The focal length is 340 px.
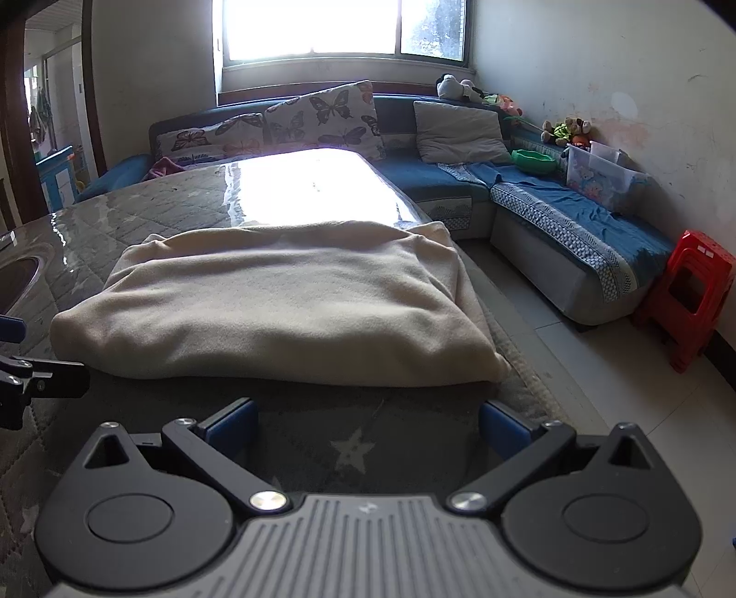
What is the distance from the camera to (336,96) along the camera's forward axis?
1.564 metres

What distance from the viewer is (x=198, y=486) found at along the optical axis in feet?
0.179

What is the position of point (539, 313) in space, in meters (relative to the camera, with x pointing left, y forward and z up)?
(-0.708, 1.302, 0.018)

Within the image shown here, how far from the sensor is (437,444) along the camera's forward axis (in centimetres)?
13.6

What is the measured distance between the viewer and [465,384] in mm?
159

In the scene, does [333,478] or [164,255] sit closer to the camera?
[333,478]

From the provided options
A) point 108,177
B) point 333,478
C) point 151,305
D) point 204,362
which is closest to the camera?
point 333,478

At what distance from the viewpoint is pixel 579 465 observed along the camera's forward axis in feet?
0.242

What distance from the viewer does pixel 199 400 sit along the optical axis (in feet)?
0.485

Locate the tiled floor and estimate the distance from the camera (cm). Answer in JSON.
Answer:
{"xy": [598, 391], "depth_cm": 98.9}

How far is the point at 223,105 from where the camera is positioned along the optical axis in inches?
63.66

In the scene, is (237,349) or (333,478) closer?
(333,478)

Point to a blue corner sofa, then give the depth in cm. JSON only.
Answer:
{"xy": [552, 216], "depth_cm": 119.9}

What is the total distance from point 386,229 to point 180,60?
2.060 metres

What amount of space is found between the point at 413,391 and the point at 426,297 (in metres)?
0.047

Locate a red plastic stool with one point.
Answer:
[686,295]

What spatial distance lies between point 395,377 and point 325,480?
5.3 cm

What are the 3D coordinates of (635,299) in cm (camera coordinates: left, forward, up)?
(-115.1, 114.9, 8.3)

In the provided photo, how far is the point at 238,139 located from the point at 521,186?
1.445 metres

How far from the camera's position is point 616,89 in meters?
1.196
